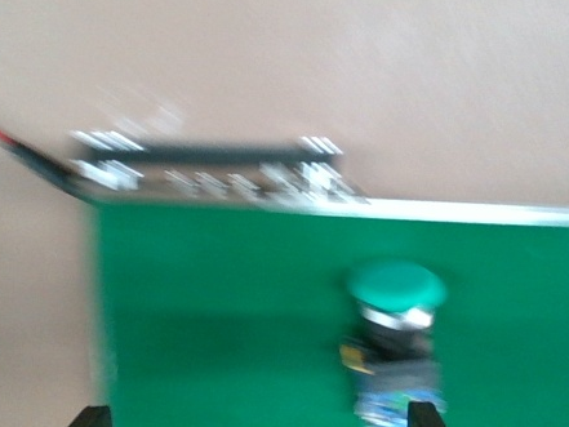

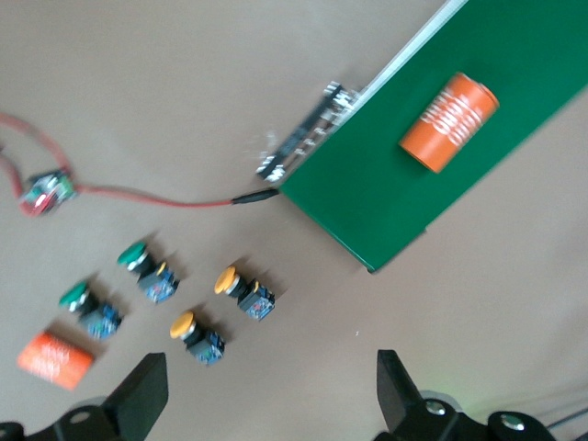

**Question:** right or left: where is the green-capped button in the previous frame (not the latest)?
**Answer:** right

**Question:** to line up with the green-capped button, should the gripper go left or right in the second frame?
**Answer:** left

